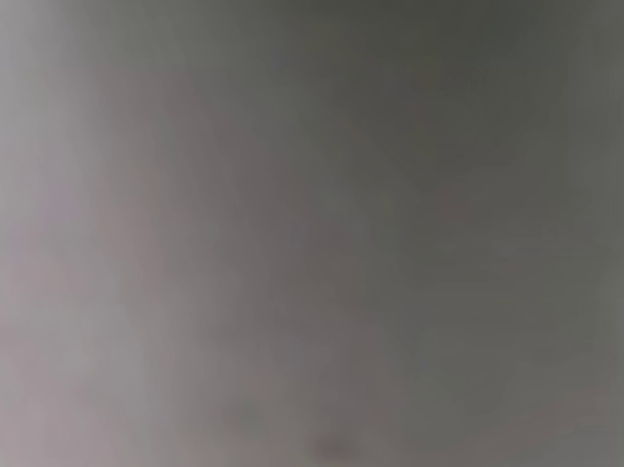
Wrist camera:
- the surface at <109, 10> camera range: 0.039 m
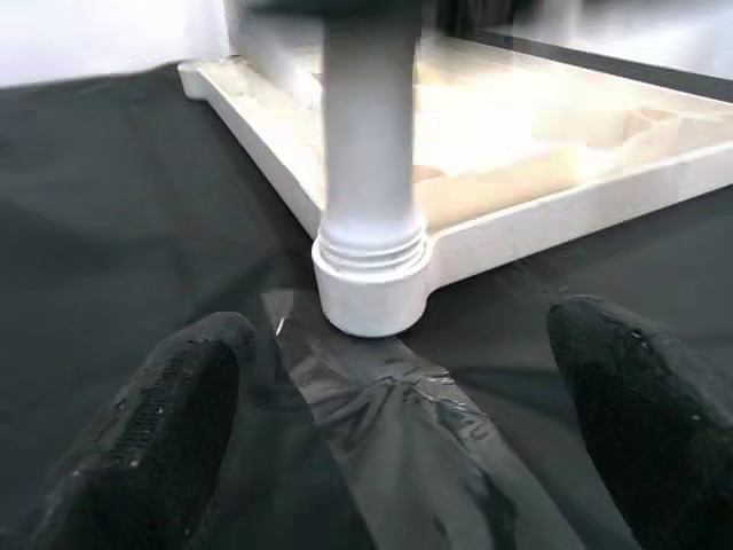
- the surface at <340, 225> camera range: 0.177 m
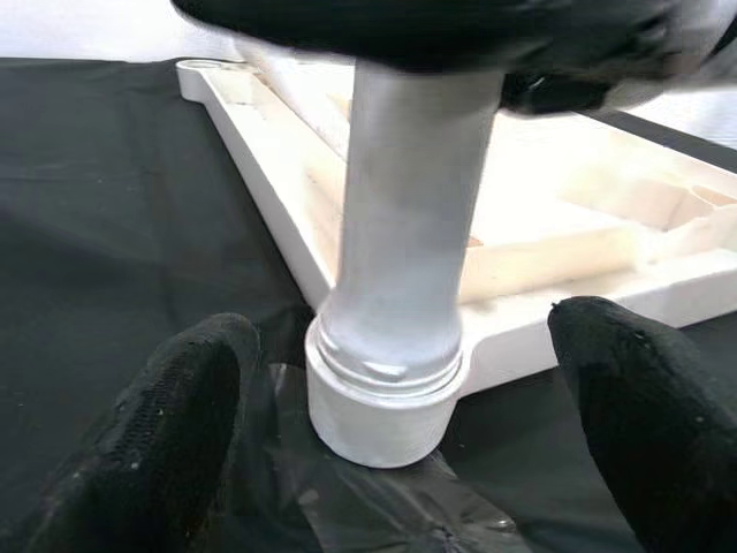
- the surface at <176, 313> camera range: 0.203 m
